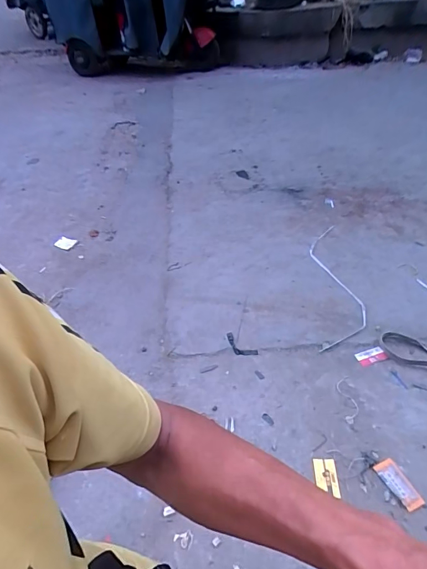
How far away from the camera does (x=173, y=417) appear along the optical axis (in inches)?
14.84

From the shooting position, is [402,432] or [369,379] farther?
[369,379]

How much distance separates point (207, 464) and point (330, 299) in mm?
1051

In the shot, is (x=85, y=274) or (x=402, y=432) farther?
(x=85, y=274)

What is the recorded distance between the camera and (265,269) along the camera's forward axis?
1.445 m

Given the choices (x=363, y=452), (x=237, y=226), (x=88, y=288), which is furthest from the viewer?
(x=237, y=226)

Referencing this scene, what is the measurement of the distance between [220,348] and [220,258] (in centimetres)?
41.0

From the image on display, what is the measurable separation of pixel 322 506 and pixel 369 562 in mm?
46

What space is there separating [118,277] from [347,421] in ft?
3.006

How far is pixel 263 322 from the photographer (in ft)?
4.110

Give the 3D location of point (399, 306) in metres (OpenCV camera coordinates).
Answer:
(0.605, 0.072, 1.249)

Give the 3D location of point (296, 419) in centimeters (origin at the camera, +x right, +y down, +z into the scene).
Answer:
(21.7, 35.6, 101.2)

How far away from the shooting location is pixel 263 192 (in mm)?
1854

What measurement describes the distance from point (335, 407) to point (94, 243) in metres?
1.102

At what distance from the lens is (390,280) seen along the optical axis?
135.1 cm

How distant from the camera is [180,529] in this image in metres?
0.825

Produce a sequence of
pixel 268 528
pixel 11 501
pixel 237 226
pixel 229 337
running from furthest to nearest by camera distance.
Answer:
pixel 237 226
pixel 229 337
pixel 268 528
pixel 11 501

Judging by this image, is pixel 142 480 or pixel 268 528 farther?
pixel 142 480

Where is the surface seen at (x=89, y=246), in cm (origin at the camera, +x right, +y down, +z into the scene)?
(-50.0, -15.5, 155.4)

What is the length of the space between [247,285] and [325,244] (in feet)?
1.347

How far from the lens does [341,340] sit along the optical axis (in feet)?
3.895

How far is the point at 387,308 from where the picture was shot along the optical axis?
125.2 cm

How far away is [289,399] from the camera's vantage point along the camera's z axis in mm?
1056
